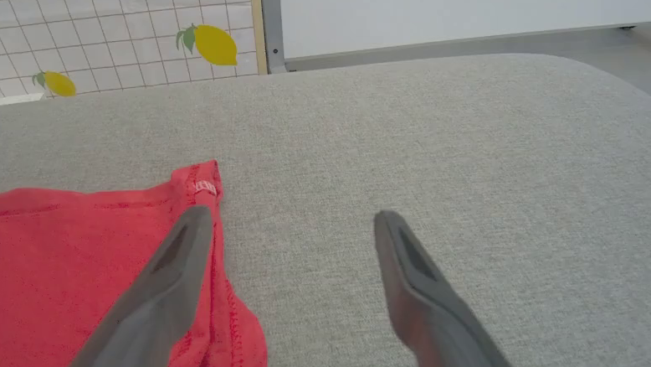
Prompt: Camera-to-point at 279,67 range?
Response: 41.7 in

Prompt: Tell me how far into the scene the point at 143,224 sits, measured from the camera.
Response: 8.6 in

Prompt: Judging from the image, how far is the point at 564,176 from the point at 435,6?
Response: 36.9 in

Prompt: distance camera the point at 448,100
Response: 13.7 in

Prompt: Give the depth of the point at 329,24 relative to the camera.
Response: 41.5 in

